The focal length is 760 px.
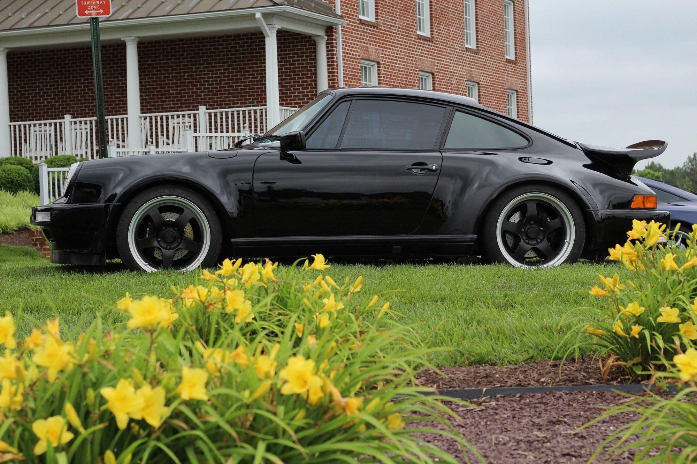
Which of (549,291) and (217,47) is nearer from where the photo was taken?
(549,291)

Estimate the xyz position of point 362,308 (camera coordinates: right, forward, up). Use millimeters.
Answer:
(58, 3209, -322)

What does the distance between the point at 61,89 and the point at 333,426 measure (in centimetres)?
1979

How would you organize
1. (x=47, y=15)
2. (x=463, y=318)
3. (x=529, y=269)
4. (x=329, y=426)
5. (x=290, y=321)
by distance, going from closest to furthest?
(x=329, y=426) < (x=290, y=321) < (x=463, y=318) < (x=529, y=269) < (x=47, y=15)

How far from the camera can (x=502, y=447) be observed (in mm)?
2309

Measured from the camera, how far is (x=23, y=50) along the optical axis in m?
19.2

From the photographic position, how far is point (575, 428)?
8.14 feet

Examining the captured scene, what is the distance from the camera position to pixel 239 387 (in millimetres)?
1849

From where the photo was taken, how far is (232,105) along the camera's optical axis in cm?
1828

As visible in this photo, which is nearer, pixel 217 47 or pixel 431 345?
pixel 431 345

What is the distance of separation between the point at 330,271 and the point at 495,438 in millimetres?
3502

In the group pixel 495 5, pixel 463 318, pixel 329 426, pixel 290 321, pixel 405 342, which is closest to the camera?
pixel 329 426

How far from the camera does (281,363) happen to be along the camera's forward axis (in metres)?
1.97

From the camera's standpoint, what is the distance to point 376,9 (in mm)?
19844

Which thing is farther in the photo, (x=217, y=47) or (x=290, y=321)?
(x=217, y=47)

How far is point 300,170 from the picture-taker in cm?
608

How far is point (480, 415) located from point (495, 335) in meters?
1.03

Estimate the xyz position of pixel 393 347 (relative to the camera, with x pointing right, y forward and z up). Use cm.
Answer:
(18, 304, -46)

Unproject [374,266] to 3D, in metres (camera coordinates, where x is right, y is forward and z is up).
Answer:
(0.22, 6.32, -0.28)

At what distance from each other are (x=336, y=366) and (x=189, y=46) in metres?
17.6

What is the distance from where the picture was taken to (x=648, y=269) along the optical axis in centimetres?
327

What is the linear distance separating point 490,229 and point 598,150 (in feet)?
4.02

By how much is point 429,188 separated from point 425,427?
3785mm
